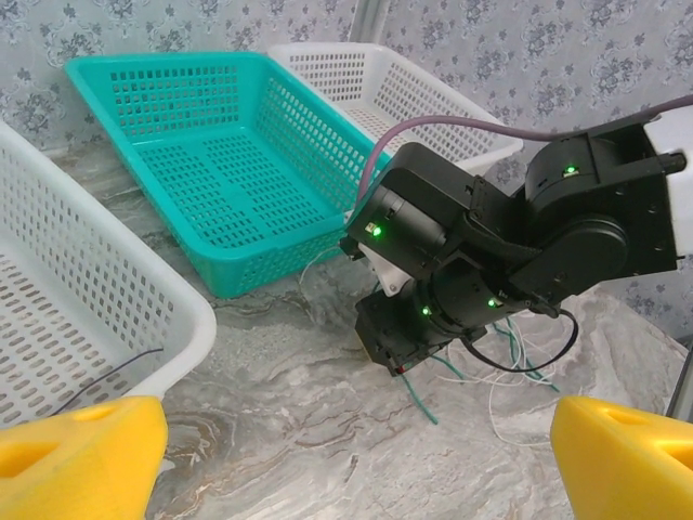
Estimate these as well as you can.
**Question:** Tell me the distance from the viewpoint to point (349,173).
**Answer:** Approx. 20.9in

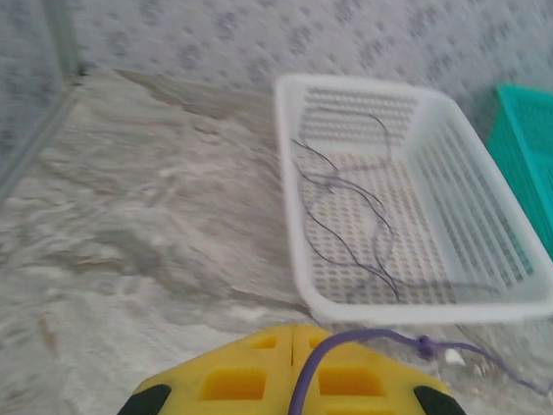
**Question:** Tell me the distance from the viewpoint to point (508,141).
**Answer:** Approx. 21.3in

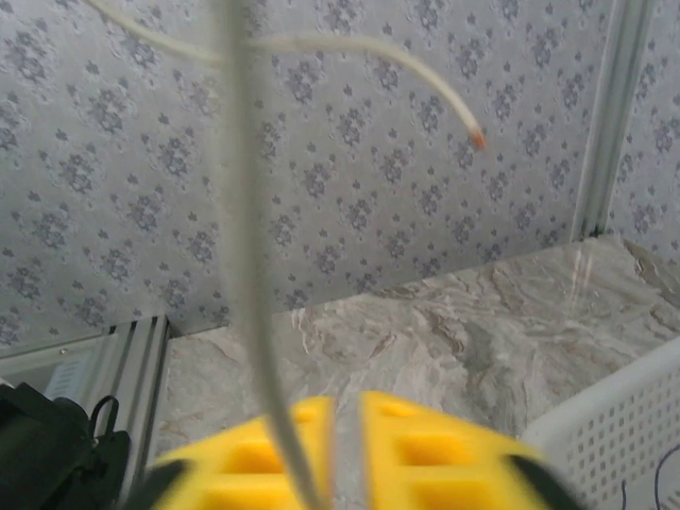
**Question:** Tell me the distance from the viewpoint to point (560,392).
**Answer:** Approx. 16.4in

